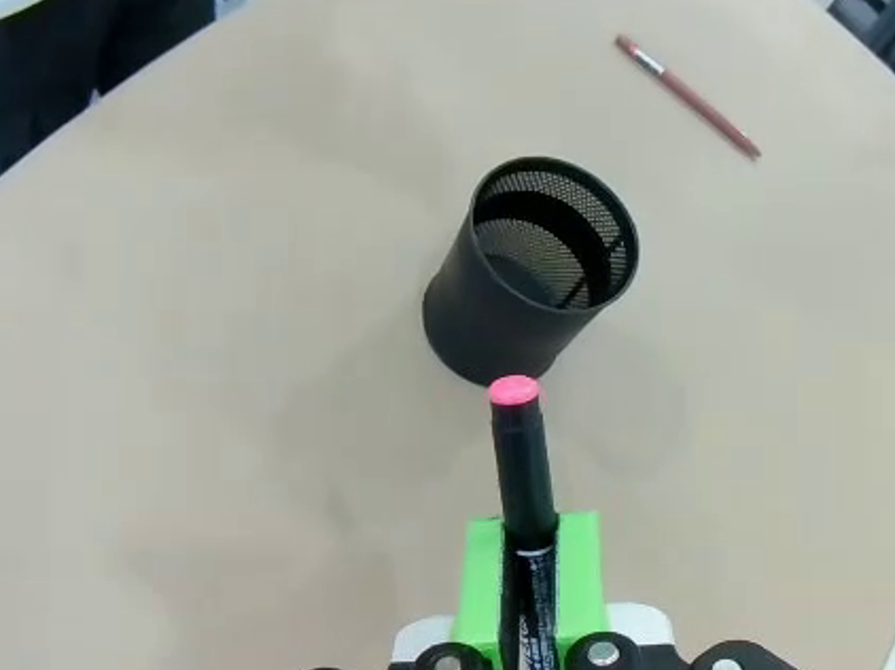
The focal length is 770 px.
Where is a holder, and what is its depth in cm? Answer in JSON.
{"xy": [531, 263], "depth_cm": 41.8}
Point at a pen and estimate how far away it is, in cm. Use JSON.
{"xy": [520, 514], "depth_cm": 13.9}
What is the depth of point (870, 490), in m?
0.484
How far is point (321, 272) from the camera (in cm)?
40.8
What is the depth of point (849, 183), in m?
0.592
